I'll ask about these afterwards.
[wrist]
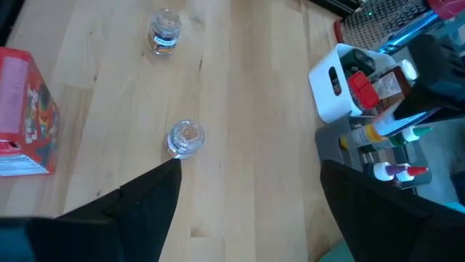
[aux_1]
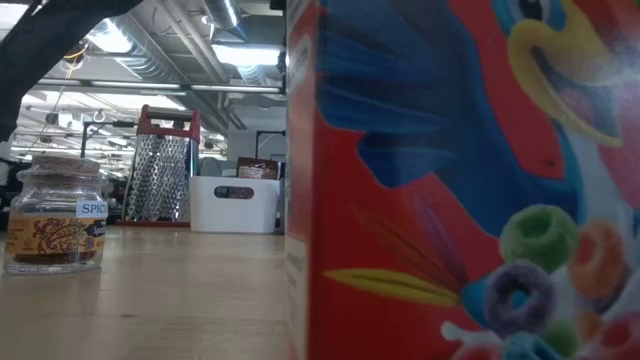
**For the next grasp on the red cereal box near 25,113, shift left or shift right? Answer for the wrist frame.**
Left

